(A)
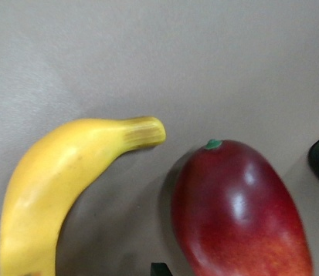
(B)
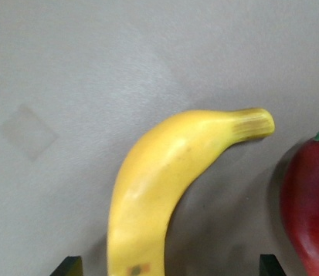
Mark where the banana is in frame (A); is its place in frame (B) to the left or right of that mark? Right
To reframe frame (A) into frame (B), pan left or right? Left
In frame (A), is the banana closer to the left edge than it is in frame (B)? Yes
